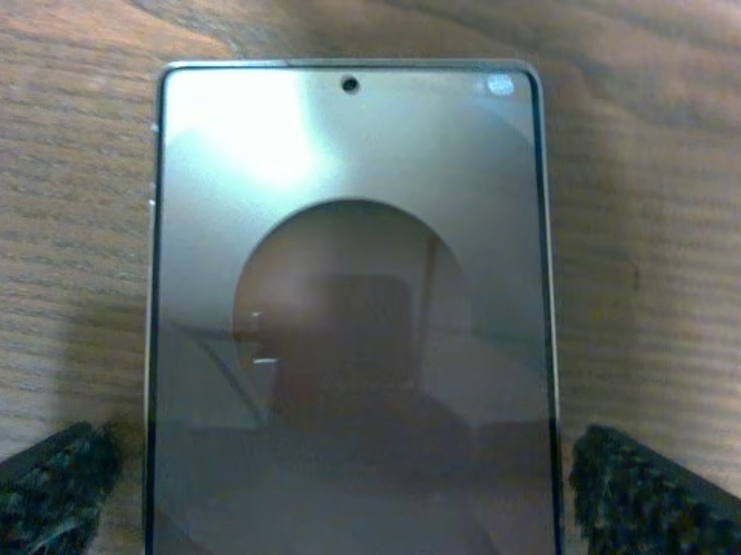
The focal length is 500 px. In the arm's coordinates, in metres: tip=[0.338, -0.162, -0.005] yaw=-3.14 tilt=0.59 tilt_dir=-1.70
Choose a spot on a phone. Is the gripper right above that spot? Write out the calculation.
Phone: at (352, 367)
Spot straight below the gripper: (338, 450)
Offset right in the image ≈ 0.003 m
Offset up in the image ≈ 0.016 m
Image right, in the arm's axes = (cos(yaw), sin(yaw)) = (cos(-3.14), sin(-3.14)) = (-1.000, -0.002)
Image up, in the arm's axes = (-sin(yaw), cos(yaw)) = (0.002, -1.000)
Move = offset right × image right + offset up × image up = 0.003 × (-1.000, -0.002) + 0.016 × (0.002, -1.000) = (-0.003, -0.016) m
Target = tip + move = (0.338, -0.162) + (-0.003, -0.016) = (0.335, -0.178) m
Distance to move = √((-0.003)² + (-0.016)²) = 0.016 m
Lined up (within 0.02 m)? 0.016 < 0.02, so yes
